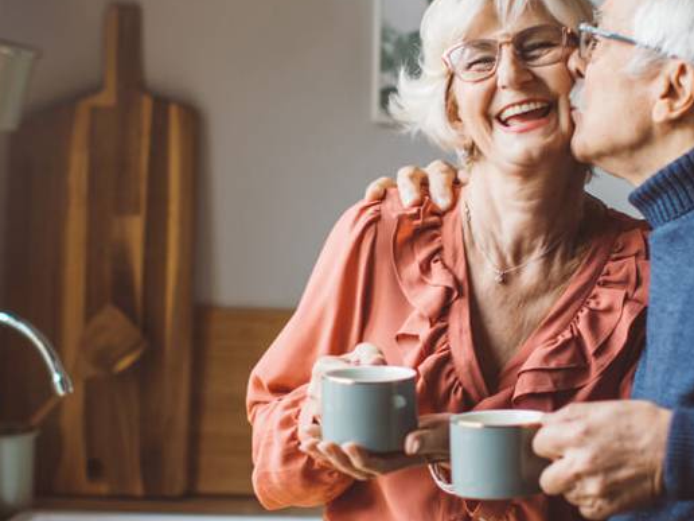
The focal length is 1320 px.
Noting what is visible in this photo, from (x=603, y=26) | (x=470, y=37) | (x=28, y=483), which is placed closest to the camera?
(x=603, y=26)

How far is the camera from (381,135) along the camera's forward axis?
7.49ft

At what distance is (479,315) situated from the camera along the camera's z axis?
4.79 feet

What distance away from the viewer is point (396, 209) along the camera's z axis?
1499 mm

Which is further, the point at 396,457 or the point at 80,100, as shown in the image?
the point at 80,100

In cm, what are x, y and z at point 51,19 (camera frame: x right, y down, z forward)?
(-50, -41, 229)

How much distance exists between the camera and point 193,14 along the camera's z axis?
228 centimetres

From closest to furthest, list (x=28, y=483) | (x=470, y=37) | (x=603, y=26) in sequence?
(x=603, y=26) → (x=470, y=37) → (x=28, y=483)

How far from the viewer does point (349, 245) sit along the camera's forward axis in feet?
4.79

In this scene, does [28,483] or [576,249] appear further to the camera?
[28,483]

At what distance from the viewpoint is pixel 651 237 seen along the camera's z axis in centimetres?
121

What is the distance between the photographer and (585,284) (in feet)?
4.65

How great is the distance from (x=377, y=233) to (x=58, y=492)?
1.06 m

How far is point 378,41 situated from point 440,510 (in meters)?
1.06

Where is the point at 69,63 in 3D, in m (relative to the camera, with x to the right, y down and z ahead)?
(-0.47, -0.33, 2.29)

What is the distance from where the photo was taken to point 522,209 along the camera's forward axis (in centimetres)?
144

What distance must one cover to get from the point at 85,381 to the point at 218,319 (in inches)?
9.6

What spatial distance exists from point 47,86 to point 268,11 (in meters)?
0.40

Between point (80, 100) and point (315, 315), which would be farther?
point (80, 100)

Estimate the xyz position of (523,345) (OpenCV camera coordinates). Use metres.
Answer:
(0.19, 0.09, 1.42)

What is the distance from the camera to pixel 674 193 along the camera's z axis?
3.84ft

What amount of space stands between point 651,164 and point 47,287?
53.3 inches

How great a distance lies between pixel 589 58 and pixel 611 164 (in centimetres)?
12
